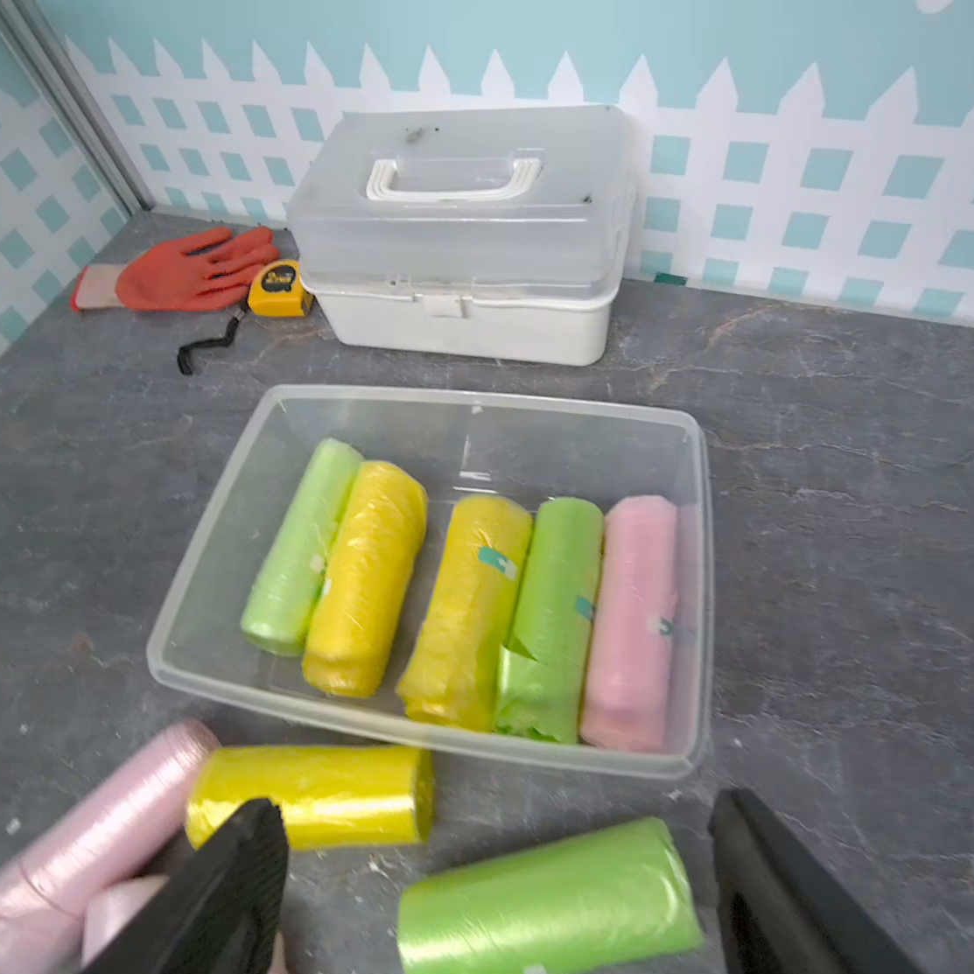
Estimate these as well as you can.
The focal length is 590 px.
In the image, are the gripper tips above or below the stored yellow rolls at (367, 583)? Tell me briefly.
The gripper tips appear below the stored yellow rolls at (367, 583) in the image.
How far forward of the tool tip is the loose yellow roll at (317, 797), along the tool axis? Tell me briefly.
Looks like 15.5 centimeters.
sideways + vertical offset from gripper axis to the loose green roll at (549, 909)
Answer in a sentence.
Adjust 2.5 centimeters to the right and 20.0 centimeters down.
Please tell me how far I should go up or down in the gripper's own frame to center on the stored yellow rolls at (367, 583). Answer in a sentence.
For the arm to point straight at the stored yellow rolls at (367, 583), its up/down shift in the gripper frame is 12.1 centimeters down.
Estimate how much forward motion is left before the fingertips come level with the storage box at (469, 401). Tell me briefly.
Still 31.9 centimeters.
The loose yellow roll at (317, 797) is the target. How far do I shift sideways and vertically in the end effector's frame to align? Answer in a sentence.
The in-plane displacement from the gripper axis to the loose yellow roll at (317, 797) amounts to 9.7 centimeters to the left and 18.3 centimeters down.
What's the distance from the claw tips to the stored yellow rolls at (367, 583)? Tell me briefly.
Approximately 29.5 centimeters.
